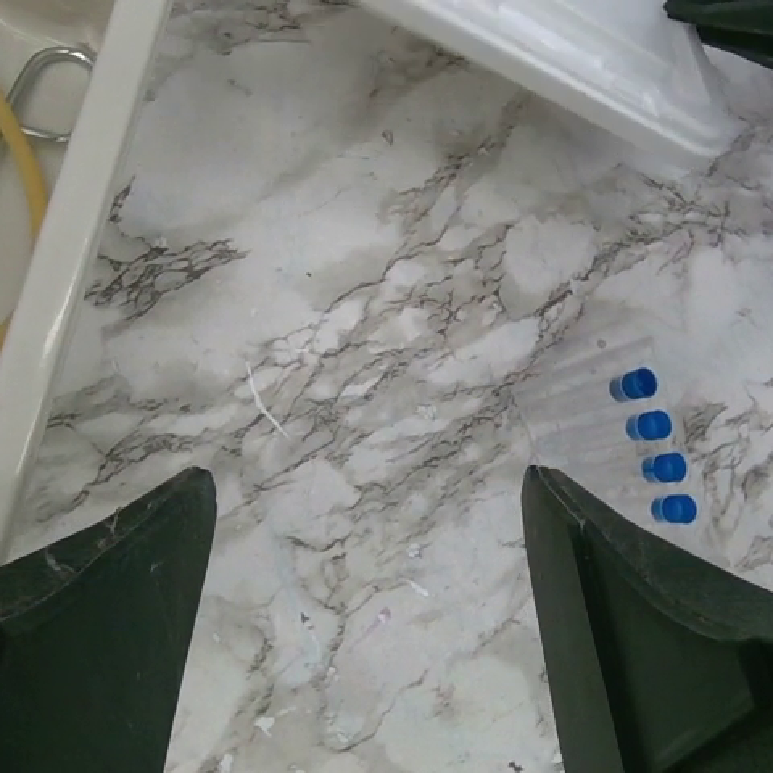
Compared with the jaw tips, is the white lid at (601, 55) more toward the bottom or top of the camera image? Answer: Top
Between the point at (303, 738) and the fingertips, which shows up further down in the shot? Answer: The point at (303, 738)
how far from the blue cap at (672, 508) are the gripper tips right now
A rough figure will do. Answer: ~20 cm
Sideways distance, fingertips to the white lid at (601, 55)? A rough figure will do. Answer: Right by 10 cm
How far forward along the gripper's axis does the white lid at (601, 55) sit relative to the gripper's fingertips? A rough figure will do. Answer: ~24 cm
